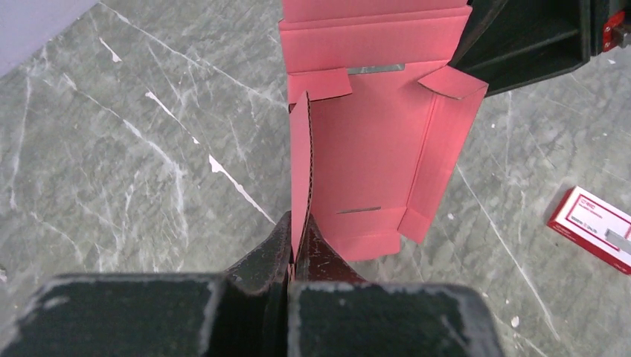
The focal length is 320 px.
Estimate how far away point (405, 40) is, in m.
0.132
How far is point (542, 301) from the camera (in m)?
0.257
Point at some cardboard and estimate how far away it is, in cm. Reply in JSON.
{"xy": [388, 119], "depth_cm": 16.3}
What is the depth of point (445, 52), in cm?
14.1
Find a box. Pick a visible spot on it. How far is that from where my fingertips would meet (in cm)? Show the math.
Where the fingertips would meet: pixel (301, 218), depth ≈ 14.9 cm
Box: pixel (588, 221), depth ≈ 25.6 cm
Forward = object depth - fingertip depth = 25.6 - 14.9 = 10.7 cm
Right of the fingertips ≈ 22.7 cm
Down from the fingertips ≈ 1.5 cm
Total distance = √(forward² + right² + down²) = √(10.7² + 22.7² + 1.5²) = 25.1 cm
